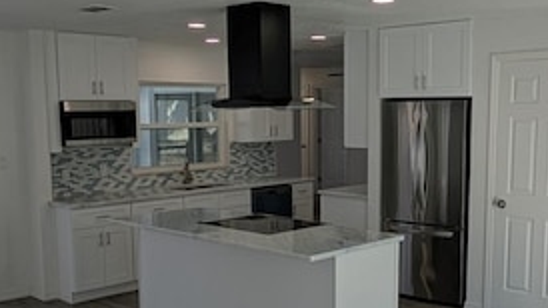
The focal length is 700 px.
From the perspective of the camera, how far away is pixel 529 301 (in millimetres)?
5342

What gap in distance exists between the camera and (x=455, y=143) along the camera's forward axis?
5712 mm

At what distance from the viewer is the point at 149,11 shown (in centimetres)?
505

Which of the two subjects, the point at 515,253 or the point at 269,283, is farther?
the point at 515,253

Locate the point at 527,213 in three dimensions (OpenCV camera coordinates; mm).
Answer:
(1940, 456, 5334)

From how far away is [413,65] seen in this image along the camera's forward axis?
5.90 metres

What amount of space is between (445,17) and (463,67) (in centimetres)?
41

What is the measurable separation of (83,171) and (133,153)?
1.97 ft

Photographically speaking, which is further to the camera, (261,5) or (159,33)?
(159,33)

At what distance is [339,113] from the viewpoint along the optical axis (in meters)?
9.39

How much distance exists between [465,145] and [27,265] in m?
4.05

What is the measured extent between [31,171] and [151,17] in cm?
202

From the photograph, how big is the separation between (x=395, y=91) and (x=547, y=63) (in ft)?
4.25

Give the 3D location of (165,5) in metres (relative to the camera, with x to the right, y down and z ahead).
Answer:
(-0.72, -0.97, 4.76)

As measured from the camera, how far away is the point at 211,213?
5451 millimetres

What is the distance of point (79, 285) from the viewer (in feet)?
20.2

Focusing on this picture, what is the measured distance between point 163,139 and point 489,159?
356cm

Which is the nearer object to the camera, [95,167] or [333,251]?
[333,251]

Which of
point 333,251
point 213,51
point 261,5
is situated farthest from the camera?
point 213,51

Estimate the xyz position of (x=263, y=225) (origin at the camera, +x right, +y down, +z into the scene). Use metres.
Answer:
(-0.07, 0.49, 4.81)

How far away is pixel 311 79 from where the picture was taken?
9.64 metres

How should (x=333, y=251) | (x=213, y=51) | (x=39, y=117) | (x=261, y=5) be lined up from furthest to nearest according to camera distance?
(x=213, y=51) → (x=39, y=117) → (x=261, y=5) → (x=333, y=251)

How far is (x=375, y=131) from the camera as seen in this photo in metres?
6.19
